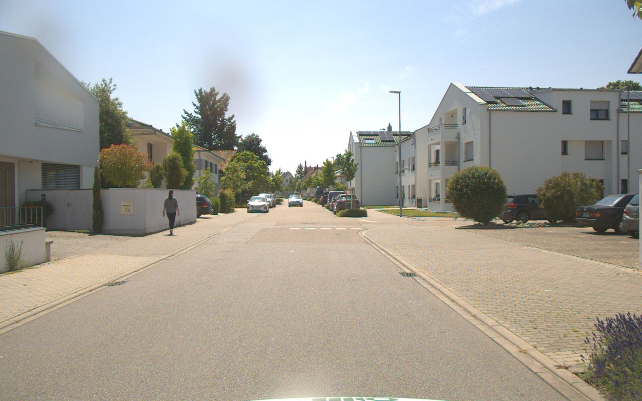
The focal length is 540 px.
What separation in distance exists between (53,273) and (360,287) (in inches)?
257

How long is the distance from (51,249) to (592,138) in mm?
38442

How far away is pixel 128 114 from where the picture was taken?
30.9 metres

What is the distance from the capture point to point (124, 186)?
24.5 meters

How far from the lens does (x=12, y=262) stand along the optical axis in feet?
37.4

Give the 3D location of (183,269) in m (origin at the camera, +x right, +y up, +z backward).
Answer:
(-3.12, -1.51, -11.79)

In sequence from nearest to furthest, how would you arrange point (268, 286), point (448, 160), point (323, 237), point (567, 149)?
point (268, 286) < point (323, 237) < point (567, 149) < point (448, 160)

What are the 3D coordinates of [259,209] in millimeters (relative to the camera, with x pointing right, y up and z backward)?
(-6135, -1062, -49371)

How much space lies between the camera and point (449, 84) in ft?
149

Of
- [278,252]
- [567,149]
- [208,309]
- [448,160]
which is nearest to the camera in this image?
[208,309]

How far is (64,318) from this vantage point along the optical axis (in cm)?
723

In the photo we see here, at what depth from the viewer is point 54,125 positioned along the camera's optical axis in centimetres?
2403

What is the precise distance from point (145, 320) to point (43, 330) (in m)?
1.16

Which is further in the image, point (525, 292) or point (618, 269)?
point (618, 269)

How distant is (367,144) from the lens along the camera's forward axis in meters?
68.7

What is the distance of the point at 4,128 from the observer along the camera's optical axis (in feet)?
61.6

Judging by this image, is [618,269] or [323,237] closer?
[618,269]

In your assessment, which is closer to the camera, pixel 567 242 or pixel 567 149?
pixel 567 242

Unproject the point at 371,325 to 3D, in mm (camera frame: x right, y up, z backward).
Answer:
(545, -1481, -6551)

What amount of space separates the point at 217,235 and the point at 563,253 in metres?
13.3

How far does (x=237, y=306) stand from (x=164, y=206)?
17600 millimetres

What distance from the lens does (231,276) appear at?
10570 millimetres

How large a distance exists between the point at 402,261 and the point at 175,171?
60.4ft
